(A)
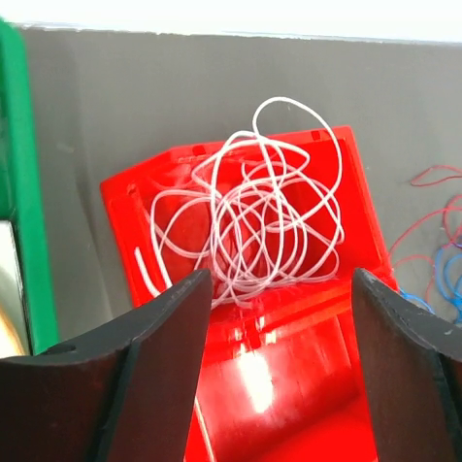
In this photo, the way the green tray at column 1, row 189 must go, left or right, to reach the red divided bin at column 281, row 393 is right.
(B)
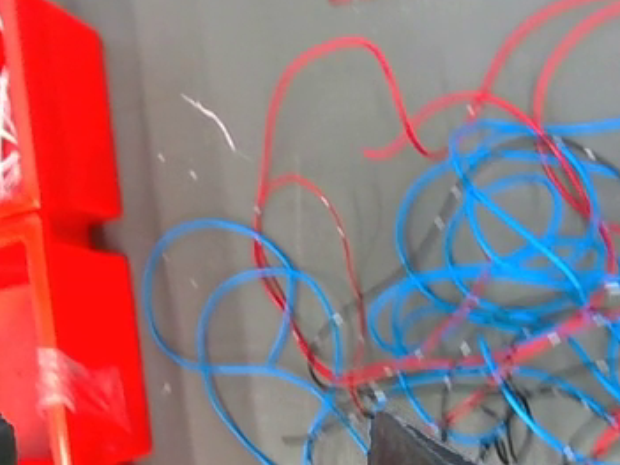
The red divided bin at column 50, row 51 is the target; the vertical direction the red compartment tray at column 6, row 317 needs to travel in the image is up.
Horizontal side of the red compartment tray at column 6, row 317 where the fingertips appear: right
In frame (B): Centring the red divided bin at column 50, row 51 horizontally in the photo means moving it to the right.
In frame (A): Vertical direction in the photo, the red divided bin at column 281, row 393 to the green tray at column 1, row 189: up.
